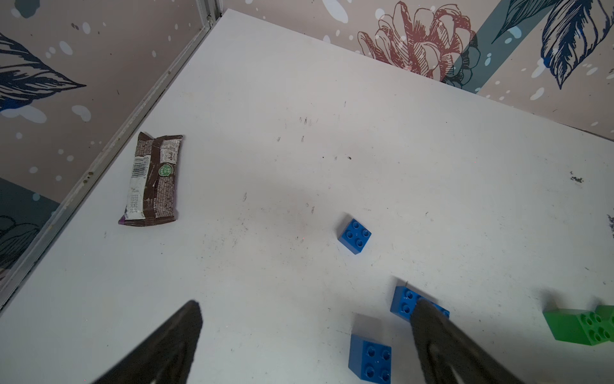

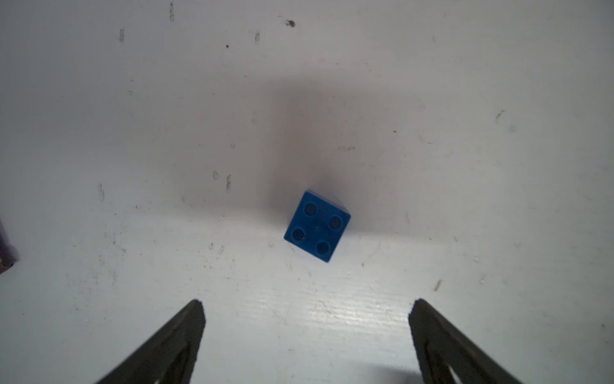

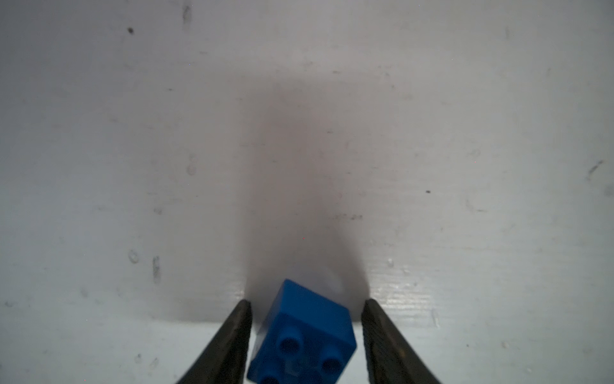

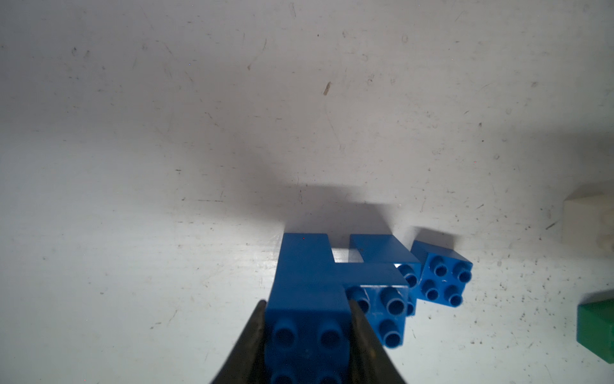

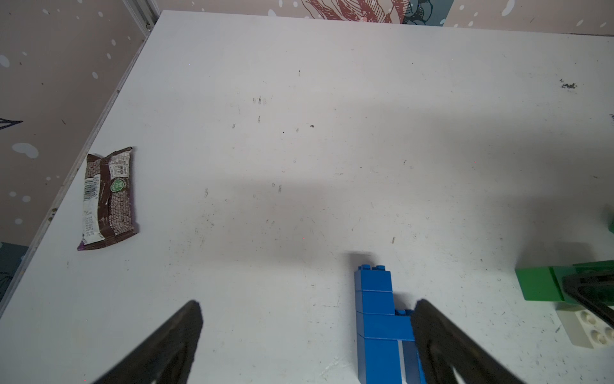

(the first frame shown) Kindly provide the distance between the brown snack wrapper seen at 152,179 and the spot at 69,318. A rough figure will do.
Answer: approximately 158 millimeters
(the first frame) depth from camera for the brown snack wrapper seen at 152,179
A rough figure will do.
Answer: approximately 281 millimeters
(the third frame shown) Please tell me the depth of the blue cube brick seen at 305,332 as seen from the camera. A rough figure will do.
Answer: approximately 76 millimeters
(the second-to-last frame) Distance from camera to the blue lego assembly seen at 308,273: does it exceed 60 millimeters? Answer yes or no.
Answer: yes
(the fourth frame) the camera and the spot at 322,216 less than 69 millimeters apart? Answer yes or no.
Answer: no
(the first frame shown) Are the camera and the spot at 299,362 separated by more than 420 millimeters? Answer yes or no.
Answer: no
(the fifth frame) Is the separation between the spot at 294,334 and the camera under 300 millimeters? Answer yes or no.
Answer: yes
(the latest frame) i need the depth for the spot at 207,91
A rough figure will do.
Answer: approximately 362 millimeters
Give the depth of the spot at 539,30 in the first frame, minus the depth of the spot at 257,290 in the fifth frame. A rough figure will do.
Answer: 150 millimeters
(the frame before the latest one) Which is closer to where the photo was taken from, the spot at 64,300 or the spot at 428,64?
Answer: the spot at 428,64
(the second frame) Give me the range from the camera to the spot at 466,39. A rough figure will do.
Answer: approximately 136 millimeters
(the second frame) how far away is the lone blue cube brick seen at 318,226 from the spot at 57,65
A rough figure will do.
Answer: approximately 220 millimeters
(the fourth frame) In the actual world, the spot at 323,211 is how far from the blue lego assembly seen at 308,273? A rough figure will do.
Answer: approximately 54 millimeters
